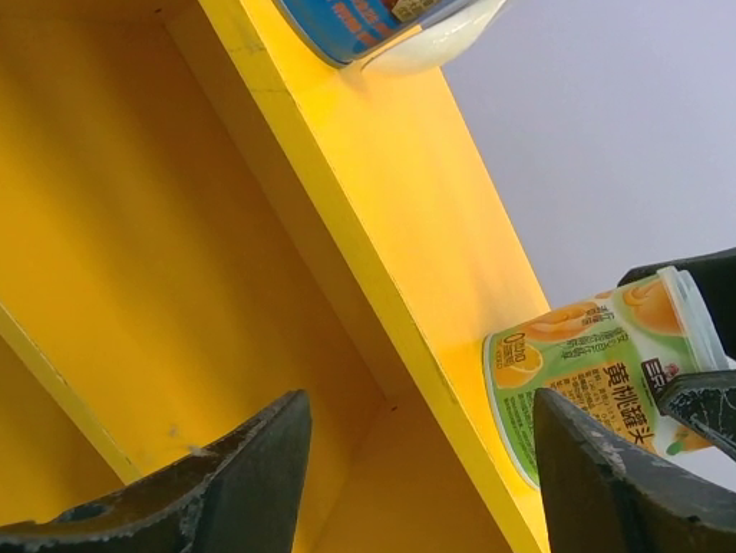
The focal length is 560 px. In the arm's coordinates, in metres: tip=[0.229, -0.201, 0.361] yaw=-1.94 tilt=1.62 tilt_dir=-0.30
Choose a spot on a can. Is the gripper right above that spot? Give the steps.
Can: at (609, 349)
Spot straight below the gripper: (38, 540)
Error right in the picture ~ 0.073 m
Error up in the picture ~ 0.054 m
Picture right, in the arm's axes = (cos(yaw), sin(yaw)) = (cos(-1.94), sin(-1.94)) = (-0.361, -0.933)
Picture up, in the arm's axes = (-sin(yaw), cos(yaw)) = (0.933, -0.361)
Move = error right * picture right + error up * picture up = 0.073 * (-0.361, -0.933) + 0.054 * (0.933, -0.361) = (0.024, -0.088) m
Target = tip + move = (0.229, -0.201) + (0.024, -0.088) = (0.253, -0.289) m
Length of the move = sqrt(0.024**2 + (-0.088)**2) = 0.091 m
Lined up (within 0.02 m)? 0.091 >= 0.02, so no
